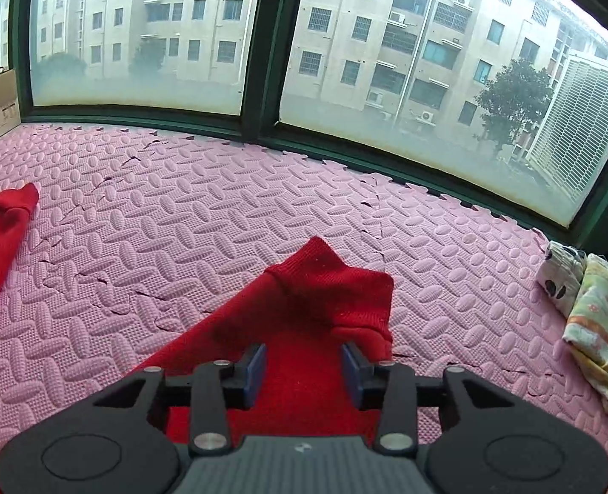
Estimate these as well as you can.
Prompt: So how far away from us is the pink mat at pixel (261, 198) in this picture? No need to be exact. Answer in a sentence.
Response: It's 32 centimeters away.

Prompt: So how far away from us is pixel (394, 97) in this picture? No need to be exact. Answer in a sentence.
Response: It's 41 centimeters away.

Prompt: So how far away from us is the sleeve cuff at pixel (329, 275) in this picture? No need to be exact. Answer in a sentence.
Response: It's 20 centimeters away.

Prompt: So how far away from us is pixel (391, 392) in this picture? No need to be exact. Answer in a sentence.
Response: It's 7 centimeters away.

